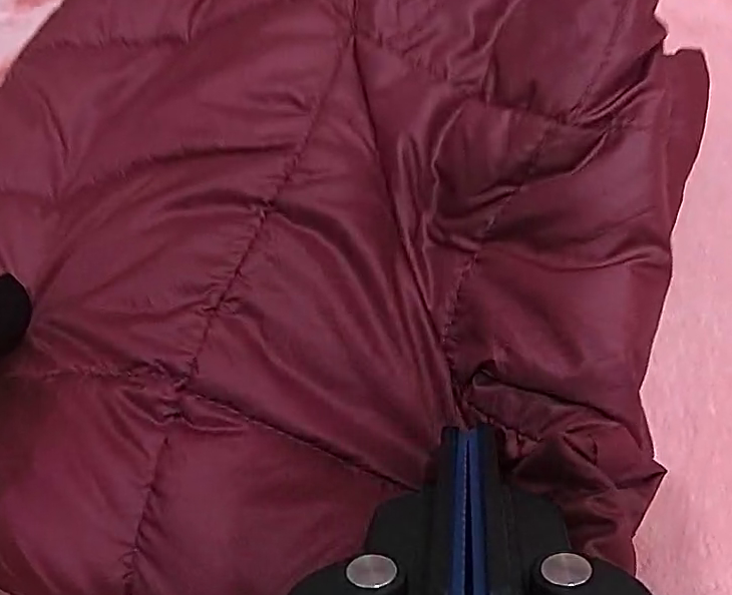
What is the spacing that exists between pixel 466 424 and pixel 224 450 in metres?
0.046

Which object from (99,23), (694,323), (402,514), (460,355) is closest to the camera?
(402,514)

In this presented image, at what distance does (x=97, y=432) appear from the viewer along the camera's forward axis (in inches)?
4.68

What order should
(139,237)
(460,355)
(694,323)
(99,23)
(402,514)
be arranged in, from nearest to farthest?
(402,514) < (460,355) < (139,237) < (694,323) < (99,23)

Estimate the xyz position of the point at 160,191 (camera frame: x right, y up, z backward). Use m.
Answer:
(-0.049, 0.024, -0.139)

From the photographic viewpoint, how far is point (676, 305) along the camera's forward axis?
169 millimetres

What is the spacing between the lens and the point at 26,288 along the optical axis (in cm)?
14.6

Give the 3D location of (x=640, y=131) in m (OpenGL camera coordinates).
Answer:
(0.054, 0.034, -0.113)

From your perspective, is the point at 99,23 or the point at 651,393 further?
the point at 99,23

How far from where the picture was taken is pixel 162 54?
0.169 meters

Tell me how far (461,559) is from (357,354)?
0.047 metres

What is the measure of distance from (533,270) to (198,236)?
70 mm

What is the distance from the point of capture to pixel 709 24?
0.258 meters

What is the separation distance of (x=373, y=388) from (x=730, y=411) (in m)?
0.098

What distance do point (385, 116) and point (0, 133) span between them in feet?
0.434

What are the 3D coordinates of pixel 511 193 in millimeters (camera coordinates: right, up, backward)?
(28, 20, -117)

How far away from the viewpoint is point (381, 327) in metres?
0.117

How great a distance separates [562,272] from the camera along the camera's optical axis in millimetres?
109

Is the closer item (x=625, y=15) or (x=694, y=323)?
(x=625, y=15)

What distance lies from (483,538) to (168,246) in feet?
0.292

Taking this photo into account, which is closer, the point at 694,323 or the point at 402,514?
the point at 402,514

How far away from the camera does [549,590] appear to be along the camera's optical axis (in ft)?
0.222

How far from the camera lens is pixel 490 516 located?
0.085 metres
